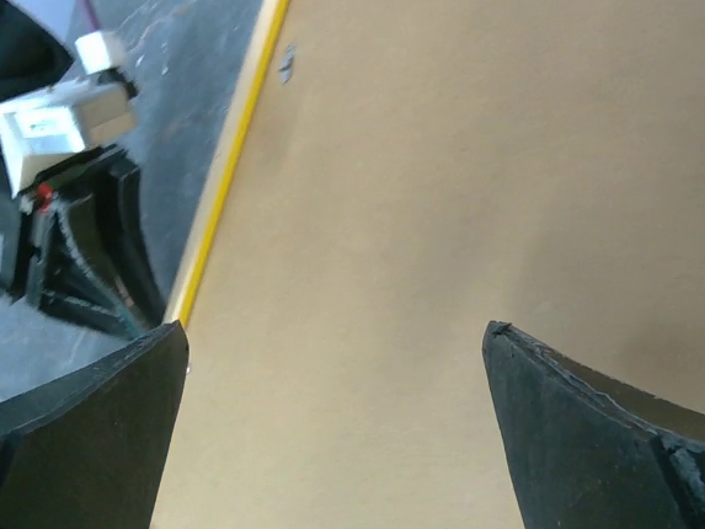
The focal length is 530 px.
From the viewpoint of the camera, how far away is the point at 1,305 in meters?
0.605

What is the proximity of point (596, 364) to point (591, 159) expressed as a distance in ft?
0.264

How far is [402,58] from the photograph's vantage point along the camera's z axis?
0.274m

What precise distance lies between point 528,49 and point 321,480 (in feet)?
0.750

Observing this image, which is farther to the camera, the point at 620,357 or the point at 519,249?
the point at 519,249

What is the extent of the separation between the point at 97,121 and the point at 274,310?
0.135m

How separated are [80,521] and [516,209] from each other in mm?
196

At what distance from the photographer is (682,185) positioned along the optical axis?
192mm

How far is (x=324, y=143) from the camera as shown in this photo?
301 mm

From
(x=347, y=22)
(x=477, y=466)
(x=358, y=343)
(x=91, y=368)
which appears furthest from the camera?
(x=347, y=22)

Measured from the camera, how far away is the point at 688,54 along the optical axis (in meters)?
0.196

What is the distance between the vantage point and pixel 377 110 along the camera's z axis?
28.0 cm

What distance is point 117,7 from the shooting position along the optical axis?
1.643ft

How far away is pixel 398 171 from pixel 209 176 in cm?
14.4

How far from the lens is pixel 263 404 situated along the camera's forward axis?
0.991ft

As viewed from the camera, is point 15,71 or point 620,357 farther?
point 15,71

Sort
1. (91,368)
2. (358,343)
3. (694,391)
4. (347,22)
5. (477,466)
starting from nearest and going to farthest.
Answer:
(91,368) < (694,391) < (477,466) < (358,343) < (347,22)

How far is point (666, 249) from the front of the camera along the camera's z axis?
19.3cm

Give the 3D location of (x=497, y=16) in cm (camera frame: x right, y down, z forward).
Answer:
(6.6, -11.3, 24.5)

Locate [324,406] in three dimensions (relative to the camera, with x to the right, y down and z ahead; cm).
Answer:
(-1.5, 7.5, 27.9)

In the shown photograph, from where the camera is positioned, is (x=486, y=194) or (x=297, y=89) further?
(x=297, y=89)

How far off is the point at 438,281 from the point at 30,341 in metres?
0.480

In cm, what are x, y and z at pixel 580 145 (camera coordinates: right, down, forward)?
(9.2, -4.8, 21.6)
